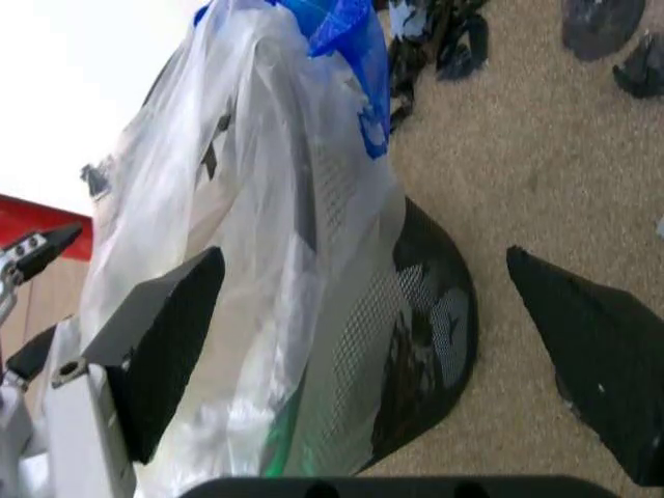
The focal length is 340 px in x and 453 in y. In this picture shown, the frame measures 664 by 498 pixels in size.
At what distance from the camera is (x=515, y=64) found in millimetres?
333

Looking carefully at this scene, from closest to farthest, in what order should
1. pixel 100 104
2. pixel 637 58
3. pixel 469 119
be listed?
pixel 637 58 < pixel 469 119 < pixel 100 104

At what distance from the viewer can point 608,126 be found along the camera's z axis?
0.903 feet

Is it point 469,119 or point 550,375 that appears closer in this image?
point 550,375

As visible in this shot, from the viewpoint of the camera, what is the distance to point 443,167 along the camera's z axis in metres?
0.367

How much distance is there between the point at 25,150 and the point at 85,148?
0.309 feet

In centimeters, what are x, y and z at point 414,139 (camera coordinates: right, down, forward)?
(10.2, -10.1, 40.0)

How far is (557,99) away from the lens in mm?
304

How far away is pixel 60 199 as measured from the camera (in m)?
0.700

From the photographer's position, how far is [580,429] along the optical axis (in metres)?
0.256

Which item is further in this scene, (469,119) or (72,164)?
(72,164)

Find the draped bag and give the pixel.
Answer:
(239,238)

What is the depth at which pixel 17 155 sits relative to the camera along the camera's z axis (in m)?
0.588

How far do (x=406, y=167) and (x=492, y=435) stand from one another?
231 millimetres

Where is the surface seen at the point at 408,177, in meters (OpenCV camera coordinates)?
(0.094, -0.066, 0.399)

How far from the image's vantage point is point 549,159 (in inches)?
11.81

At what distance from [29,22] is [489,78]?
56.2cm

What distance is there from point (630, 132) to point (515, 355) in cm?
16.2
